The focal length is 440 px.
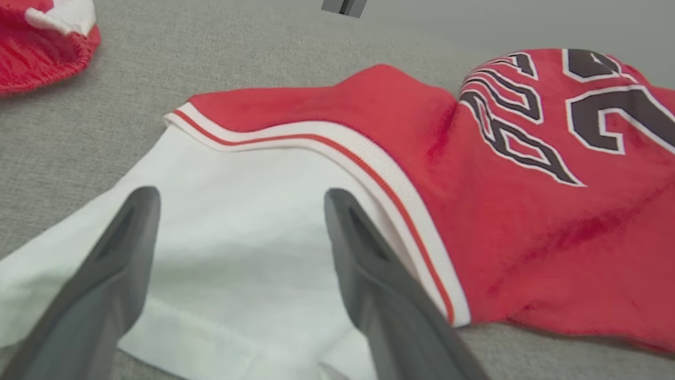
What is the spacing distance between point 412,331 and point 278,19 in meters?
0.301

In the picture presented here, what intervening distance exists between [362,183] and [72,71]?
14.2cm

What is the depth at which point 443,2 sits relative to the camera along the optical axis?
688mm

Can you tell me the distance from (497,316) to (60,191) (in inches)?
6.74

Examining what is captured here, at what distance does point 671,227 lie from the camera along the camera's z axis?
0.231 m

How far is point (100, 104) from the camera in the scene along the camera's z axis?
0.185 meters

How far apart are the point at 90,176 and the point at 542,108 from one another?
0.223 meters

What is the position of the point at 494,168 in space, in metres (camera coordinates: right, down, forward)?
(0.067, -0.010, 0.204)

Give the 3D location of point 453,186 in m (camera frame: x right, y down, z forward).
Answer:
(0.042, -0.001, 0.172)

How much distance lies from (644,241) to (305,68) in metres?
0.195

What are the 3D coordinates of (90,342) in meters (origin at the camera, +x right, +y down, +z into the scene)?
(-0.039, 0.024, 0.063)

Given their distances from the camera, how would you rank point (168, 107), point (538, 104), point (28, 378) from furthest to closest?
point (538, 104)
point (168, 107)
point (28, 378)

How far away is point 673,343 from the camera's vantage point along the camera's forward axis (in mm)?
198

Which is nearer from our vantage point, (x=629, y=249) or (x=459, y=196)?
(x=459, y=196)

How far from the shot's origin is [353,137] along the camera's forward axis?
162 mm

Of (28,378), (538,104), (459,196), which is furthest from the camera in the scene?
(538,104)

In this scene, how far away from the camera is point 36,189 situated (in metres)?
0.145

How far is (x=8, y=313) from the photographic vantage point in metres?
0.108

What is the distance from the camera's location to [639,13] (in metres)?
0.734

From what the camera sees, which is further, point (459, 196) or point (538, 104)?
point (538, 104)

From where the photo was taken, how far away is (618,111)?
0.813 feet

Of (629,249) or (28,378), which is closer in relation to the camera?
(28,378)

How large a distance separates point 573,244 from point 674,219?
0.068 m
